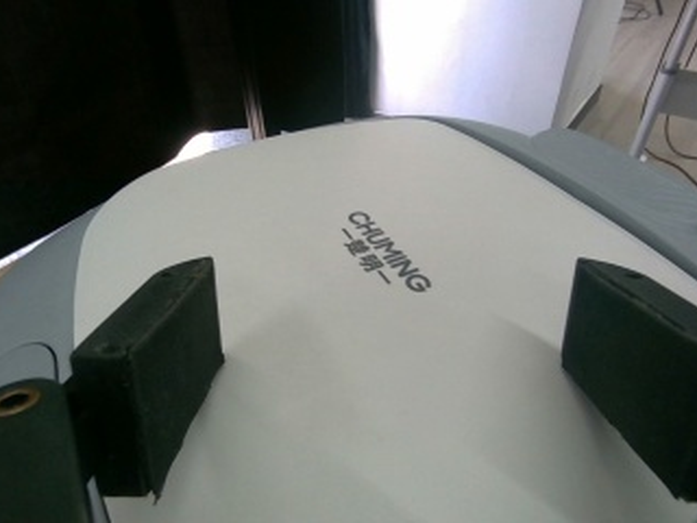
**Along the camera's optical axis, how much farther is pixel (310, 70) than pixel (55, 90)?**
By about 0.36 meters.

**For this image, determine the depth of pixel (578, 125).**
It's about 1.95 meters away.

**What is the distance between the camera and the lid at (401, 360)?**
0.09 meters or so.

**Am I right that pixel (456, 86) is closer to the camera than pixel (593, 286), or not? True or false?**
false

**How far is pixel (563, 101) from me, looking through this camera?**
1.60 meters, roughly.

